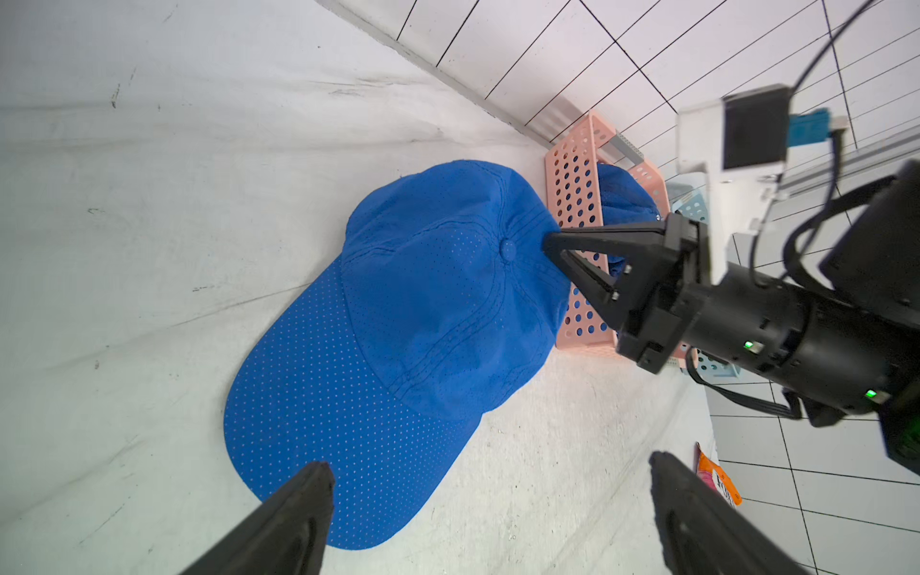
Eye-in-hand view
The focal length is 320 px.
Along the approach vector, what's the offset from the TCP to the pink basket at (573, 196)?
13.6 in

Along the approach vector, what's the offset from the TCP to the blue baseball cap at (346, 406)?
3.9 in

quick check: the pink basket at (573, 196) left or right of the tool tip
right

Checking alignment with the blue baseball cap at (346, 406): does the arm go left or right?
left

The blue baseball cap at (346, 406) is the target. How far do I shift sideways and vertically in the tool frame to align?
3.4 in left, then 3.0 in down

